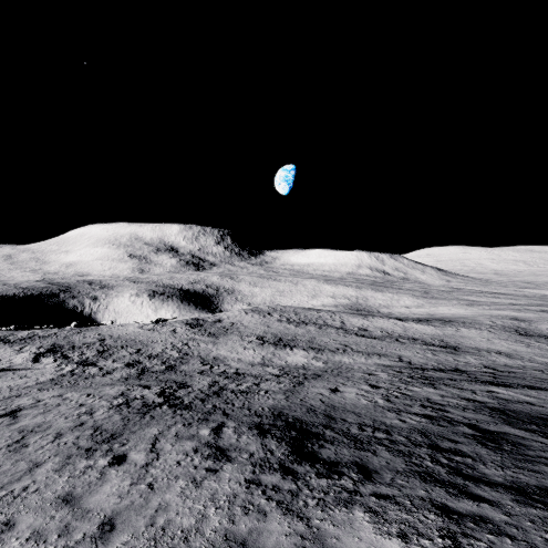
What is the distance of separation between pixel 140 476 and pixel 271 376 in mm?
16583

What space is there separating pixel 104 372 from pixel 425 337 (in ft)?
137

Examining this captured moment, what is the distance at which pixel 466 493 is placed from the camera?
7364mm

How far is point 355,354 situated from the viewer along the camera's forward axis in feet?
119

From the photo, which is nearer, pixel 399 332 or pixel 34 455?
pixel 34 455

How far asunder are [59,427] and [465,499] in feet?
42.6

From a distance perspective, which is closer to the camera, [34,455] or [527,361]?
[34,455]

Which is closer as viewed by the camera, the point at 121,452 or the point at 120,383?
the point at 121,452

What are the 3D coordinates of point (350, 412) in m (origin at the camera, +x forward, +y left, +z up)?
(14.66, -3.24, -5.93)

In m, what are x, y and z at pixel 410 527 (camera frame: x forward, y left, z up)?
(6.04, -2.41, -4.52)

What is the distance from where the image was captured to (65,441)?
11194 millimetres

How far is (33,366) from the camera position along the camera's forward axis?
95.2 feet

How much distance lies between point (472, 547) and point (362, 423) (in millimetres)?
7768

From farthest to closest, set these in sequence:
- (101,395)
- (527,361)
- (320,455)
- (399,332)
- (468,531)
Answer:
1. (399,332)
2. (527,361)
3. (101,395)
4. (320,455)
5. (468,531)

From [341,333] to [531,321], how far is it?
155 feet

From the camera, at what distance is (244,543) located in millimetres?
5848

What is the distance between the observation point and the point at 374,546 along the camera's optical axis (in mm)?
5580

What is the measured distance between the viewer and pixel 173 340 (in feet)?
140

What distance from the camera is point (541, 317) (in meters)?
78.4

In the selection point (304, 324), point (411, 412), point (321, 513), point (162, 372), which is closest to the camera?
point (321, 513)

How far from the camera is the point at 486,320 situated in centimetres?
7143

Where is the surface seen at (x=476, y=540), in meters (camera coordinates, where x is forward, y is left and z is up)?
(5.55, -3.31, -4.39)

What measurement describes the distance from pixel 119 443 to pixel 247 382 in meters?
12.0
